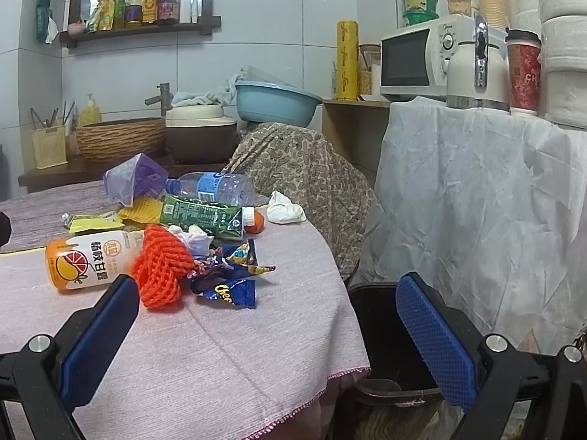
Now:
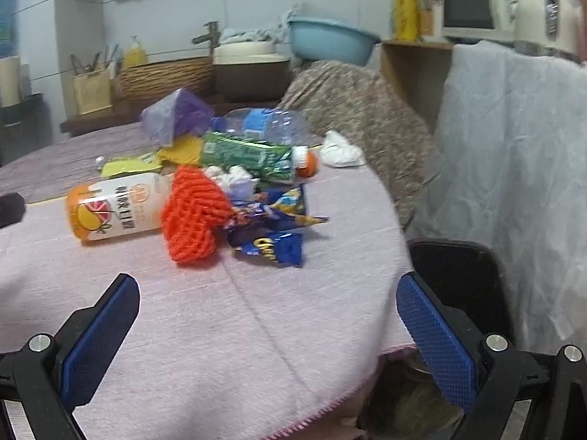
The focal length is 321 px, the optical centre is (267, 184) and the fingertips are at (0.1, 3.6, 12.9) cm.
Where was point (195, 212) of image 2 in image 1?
[164, 264]
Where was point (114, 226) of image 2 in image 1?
[90, 277]
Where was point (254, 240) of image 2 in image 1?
[214, 287]
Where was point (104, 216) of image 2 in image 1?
[81, 268]
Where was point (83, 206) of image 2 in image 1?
[62, 258]
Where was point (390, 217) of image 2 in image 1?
[331, 264]
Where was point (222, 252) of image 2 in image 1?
[186, 299]
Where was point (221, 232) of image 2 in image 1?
[185, 282]
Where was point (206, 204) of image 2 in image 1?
[172, 257]
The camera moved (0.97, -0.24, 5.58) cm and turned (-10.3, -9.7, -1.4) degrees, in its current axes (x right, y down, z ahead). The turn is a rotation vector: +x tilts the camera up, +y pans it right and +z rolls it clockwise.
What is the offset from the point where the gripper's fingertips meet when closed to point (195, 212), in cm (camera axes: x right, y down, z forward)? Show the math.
Match in image 1: (164, 264)
Lens distortion: too large to triangulate
Depth ~ 26.4 cm
Right of the camera ~ -6.1 cm
Down from the camera ~ 2.3 cm
Offset = (right, down, depth) - fingertips = (-6.1, 2.3, 26.4) - (0.1, 3.6, 12.9) = (-6.2, -1.3, 13.5) cm
Between the fingers? no
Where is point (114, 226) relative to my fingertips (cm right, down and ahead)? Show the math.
Match in image 1: (90, 277)
Lens distortion: too large to triangulate
Depth ~ 29.6 cm
Right of the camera ~ -15.5 cm
Down from the camera ~ 4.2 cm
Offset = (right, down, depth) - fingertips = (-15.5, 4.2, 29.6) - (0.1, 3.6, 12.9) = (-15.6, 0.6, 16.7) cm
Between the fingers? no
